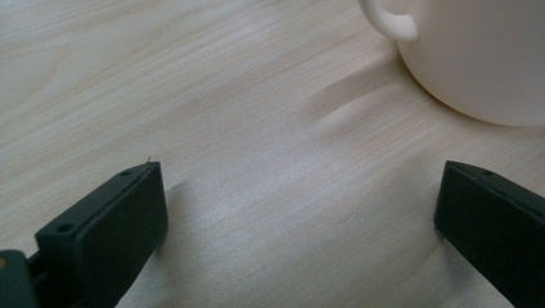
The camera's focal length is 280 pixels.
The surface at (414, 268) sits 92 mm from the camera.
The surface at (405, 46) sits 111 mm from the camera.
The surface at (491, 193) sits 67 mm from the camera.
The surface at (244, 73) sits 121 mm from the camera.
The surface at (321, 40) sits 128 mm from the camera.
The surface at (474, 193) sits 71 mm from the camera.
